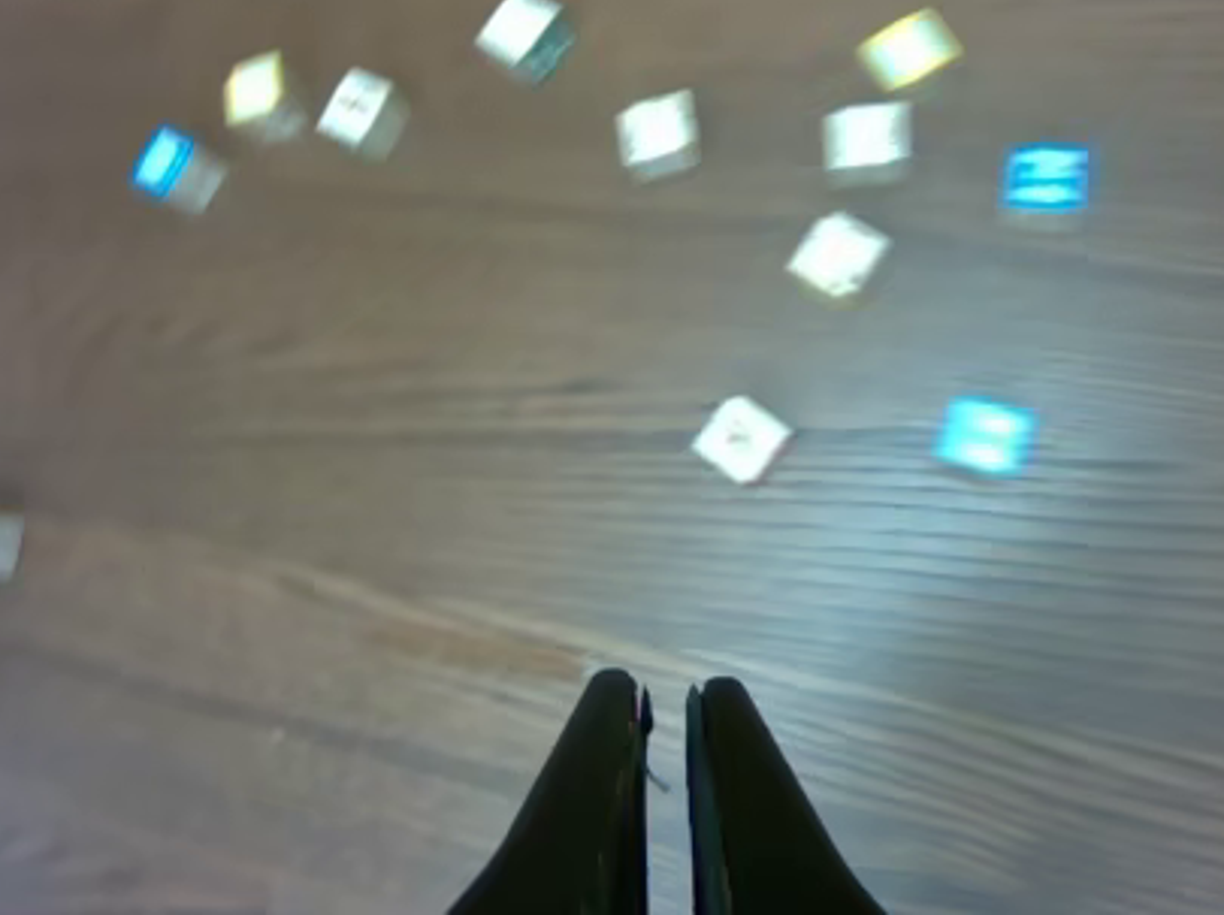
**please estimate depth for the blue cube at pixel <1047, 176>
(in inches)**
Roughly 17.1 inches.

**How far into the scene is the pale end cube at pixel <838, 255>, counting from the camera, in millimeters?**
Looks like 450 millimeters.

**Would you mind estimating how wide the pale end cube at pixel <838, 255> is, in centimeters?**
Around 3.5 centimeters, I'd say.

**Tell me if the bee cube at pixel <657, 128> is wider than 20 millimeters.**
yes

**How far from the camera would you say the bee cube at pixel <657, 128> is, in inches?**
19.1 inches.

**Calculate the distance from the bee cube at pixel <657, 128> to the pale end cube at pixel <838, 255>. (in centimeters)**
Just about 11.3 centimeters.

